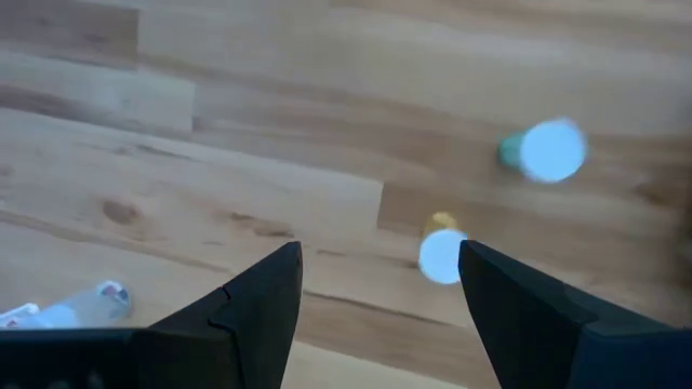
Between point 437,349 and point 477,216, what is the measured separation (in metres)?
0.100

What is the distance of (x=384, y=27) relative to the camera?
219 millimetres

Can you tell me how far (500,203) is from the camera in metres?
0.223

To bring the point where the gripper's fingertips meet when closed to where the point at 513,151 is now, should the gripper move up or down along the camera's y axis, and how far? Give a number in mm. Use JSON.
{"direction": "up", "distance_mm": 43}

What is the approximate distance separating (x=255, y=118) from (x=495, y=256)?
0.651 ft

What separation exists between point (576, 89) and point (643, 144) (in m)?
0.050

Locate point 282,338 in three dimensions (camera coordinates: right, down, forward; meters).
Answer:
(-0.017, 0.035, 0.084)

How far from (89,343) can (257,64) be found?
0.232 metres

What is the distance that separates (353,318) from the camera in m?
0.255

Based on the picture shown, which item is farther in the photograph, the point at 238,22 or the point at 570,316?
the point at 238,22

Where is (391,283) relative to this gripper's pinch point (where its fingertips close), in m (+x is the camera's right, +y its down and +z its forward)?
(0.016, 0.043, 0.136)

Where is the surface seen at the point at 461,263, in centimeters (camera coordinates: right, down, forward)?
(3.2, 2.0, 10.5)

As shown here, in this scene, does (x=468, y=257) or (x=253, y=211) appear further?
(x=253, y=211)

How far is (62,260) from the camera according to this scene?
0.297 m

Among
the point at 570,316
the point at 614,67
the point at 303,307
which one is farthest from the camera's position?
the point at 303,307

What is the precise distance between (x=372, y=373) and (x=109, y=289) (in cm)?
21.9

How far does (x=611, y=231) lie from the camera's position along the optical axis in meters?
0.213

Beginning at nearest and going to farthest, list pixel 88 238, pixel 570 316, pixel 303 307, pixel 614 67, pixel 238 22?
pixel 570 316, pixel 614 67, pixel 238 22, pixel 303 307, pixel 88 238

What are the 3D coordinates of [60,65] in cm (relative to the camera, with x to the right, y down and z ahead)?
(-22.6, -10.0, 26.7)

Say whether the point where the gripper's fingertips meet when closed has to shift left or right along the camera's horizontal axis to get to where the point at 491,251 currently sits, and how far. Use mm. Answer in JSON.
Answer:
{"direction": "right", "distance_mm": 27}

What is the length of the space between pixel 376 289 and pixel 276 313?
0.581 ft

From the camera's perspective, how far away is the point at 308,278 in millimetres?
256

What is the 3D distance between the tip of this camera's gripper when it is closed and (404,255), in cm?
13.5

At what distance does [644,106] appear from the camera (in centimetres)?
20.0

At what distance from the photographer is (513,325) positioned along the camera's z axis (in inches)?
3.02

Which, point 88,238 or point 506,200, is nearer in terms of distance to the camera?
point 506,200

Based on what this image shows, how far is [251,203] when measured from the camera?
0.837 feet
